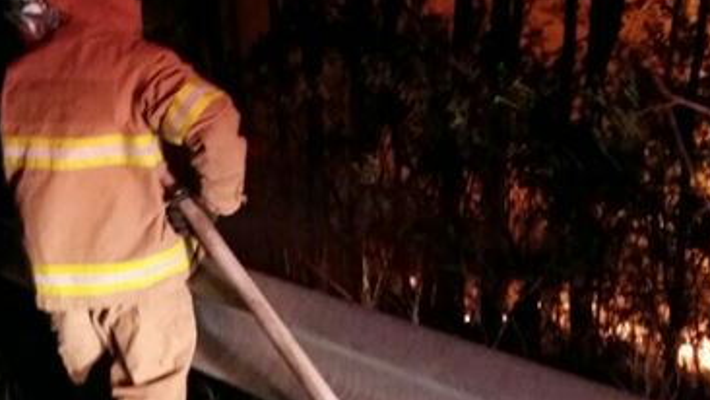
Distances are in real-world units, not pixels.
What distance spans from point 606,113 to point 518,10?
160 cm

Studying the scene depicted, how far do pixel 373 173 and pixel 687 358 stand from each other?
1721 mm

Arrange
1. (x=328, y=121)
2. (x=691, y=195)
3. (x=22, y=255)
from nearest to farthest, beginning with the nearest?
(x=22, y=255), (x=691, y=195), (x=328, y=121)

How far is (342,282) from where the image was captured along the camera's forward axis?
15.0 ft

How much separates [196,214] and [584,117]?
9.29 ft

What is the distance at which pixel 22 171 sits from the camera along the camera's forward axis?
284 cm

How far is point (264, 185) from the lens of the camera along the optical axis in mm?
6143

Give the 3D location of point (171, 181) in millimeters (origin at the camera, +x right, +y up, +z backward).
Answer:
(-488, 49, -2889)

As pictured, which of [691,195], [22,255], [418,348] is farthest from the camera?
[691,195]

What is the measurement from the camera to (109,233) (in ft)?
9.24

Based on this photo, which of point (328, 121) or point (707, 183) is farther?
point (328, 121)

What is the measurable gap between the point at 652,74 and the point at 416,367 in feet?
8.33

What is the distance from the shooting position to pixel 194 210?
2788 mm

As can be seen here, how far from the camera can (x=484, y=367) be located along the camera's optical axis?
248cm

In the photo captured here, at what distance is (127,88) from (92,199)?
31cm

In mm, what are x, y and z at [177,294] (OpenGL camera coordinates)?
(-486, -257, -2978)

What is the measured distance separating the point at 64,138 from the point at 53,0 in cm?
35

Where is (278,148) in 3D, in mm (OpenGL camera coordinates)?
(-447, 300, -6350)

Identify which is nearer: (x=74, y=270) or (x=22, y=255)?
(x=74, y=270)

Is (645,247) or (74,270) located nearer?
(74,270)

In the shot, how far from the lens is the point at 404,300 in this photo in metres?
4.40

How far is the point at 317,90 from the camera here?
6.01 m

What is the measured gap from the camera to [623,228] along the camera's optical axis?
16.3ft
